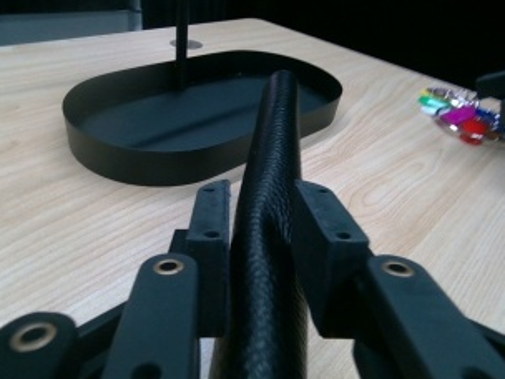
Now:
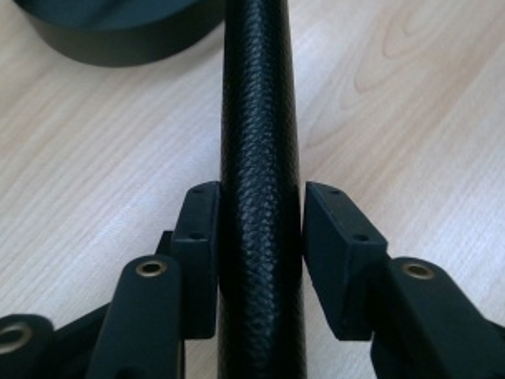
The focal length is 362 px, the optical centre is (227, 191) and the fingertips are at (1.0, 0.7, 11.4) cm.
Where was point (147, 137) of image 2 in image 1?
[142, 235]
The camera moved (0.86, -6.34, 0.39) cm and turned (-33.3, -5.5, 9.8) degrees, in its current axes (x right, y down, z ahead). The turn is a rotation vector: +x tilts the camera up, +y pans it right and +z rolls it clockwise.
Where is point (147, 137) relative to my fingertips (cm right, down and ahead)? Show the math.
In image 1: (142, 235)
Lens distortion: small
Without the rotation = (142, 235) rotated by (33.3, 5.5, -9.8) degrees = (162, 27)
Shift in y = 27 - 137 = -110 px
Pixels from centre = 27 - 191 = -164 px
Depth = (focal length * move down - pixels from centre * move ahead) / shift = (362 * (-6.34) - (-164) * 0.39) / (-110) = (-2295.08 - (-63.96)) / (-110) = -2231.12 / (-110) = 20.3 cm
Right of the camera = (x - centre x) * depth / focal length = (147 - 227) * 20.3 / 362 = -4.5 cm
Down from the camera = (y - centre y) * depth / focal length = (137 - 191) * 20.3 / 362 = -3.0 cm
From the fingertips = (right, down, depth) - fingertips = (-4.5, -3.0, 20.3) - (1.0, 0.7, 11.4) = (-5.5, -3.7, 8.9) cm
Between the fingers? no
